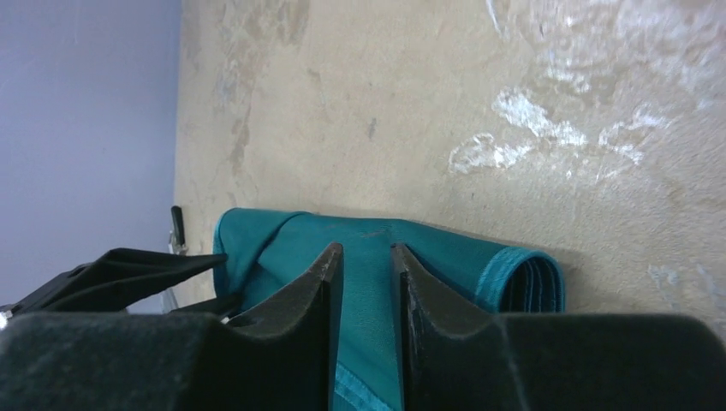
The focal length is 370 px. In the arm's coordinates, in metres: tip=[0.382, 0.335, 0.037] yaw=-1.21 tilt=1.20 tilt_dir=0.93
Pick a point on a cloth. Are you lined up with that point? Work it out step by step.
Cloth: pixel (508, 277)
Spot straight below the gripper: (381, 248)
Gap right in the image ≈ 0.060 m
Gap up in the image ≈ -0.003 m
Image right, in the arm's axes = (cos(yaw), sin(yaw)) = (cos(-1.21), sin(-1.21)) = (0.353, -0.936)
Image up, in the arm's axes = (-sin(yaw), cos(yaw)) = (0.936, 0.353)
Move = gap right × image right + gap up × image up = 0.060 × (0.353, -0.936) + (-0.003) × (0.936, 0.353) = (0.018, -0.057) m
Goal = tip + move = (0.382, 0.335) + (0.018, -0.057) = (0.400, 0.278) m
Length of the move = √(0.018² + (-0.057)²) = 0.060 m
Lined up (within 0.02 m)? 0.060 ≥ 0.02, so no
